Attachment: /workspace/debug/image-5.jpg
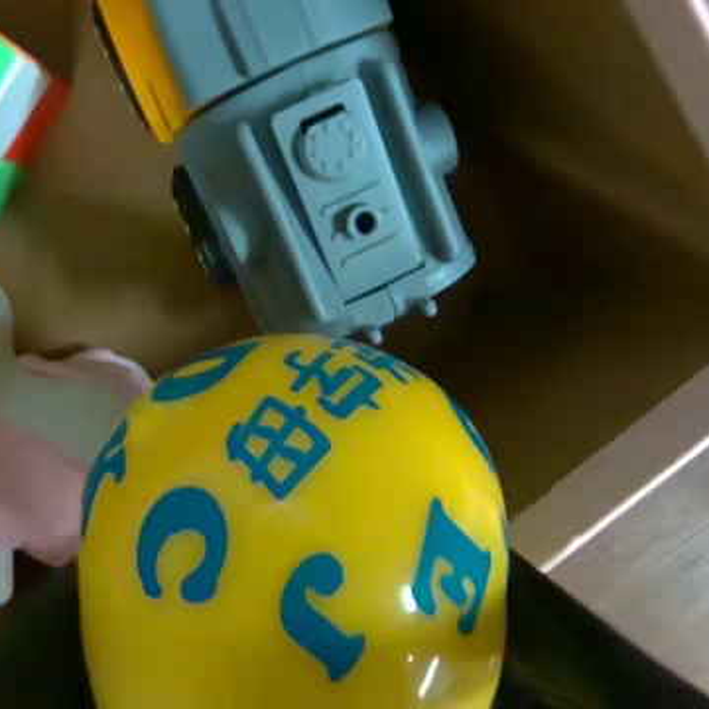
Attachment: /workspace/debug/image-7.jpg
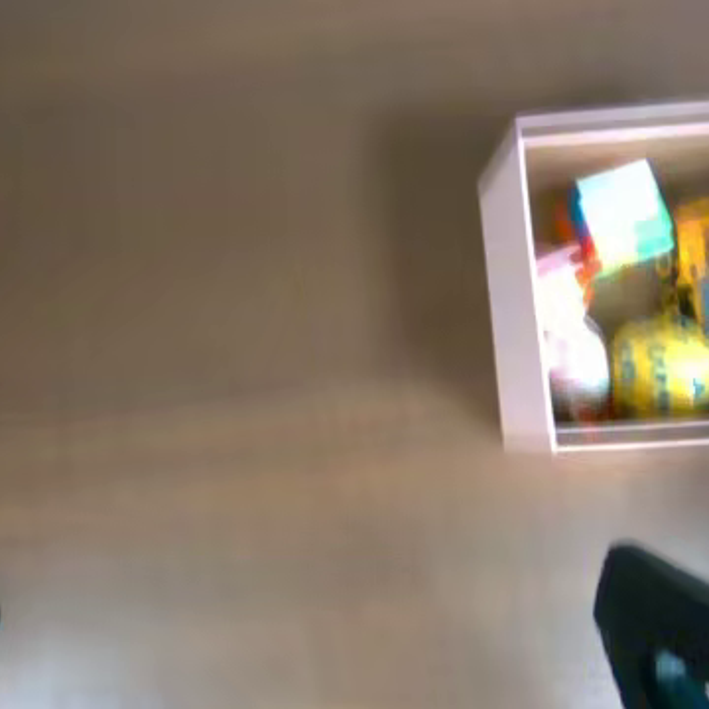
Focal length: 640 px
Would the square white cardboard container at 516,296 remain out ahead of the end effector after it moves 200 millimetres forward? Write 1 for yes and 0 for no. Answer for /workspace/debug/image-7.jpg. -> 1
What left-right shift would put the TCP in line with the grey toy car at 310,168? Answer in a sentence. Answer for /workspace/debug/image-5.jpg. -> The left/right displacement of the grey toy car at 310,168 relative to the tool tip is 2 millimetres right.
